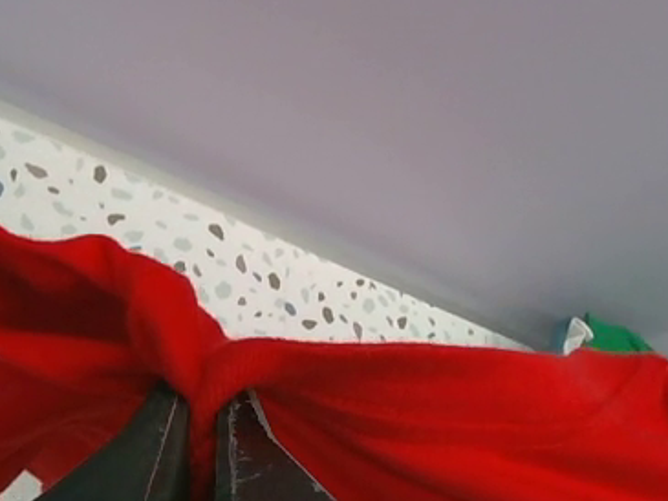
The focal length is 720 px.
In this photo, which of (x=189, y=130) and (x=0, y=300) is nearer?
(x=0, y=300)

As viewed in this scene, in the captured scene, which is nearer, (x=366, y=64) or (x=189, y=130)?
(x=366, y=64)

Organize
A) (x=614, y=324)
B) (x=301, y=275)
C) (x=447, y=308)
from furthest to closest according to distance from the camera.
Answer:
(x=614, y=324), (x=447, y=308), (x=301, y=275)

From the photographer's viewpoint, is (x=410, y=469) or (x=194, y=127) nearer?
(x=410, y=469)

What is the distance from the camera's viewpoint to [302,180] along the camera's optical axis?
737mm

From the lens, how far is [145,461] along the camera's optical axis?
0.092 metres

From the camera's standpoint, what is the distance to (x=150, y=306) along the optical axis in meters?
0.128

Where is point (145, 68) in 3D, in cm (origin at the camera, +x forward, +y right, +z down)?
(61.0, -16.4, -15.9)

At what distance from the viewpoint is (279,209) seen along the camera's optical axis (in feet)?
2.525

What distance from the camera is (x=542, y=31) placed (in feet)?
1.949

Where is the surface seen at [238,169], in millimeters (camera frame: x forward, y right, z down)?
(721, -98, -82)

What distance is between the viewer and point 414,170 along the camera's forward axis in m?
0.729

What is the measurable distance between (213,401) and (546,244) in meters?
0.762

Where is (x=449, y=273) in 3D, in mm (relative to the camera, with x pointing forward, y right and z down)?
(882, 136, 28)

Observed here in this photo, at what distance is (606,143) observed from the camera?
2.306 feet

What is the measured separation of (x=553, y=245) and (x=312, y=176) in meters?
0.297

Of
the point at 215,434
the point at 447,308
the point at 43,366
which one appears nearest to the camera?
the point at 215,434

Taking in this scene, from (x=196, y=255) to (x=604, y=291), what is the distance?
52.5 cm

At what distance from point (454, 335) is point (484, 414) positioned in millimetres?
729

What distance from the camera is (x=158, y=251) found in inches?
25.52

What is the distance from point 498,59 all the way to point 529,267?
0.330 m

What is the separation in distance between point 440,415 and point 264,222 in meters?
0.612

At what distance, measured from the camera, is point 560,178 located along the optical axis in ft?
2.434
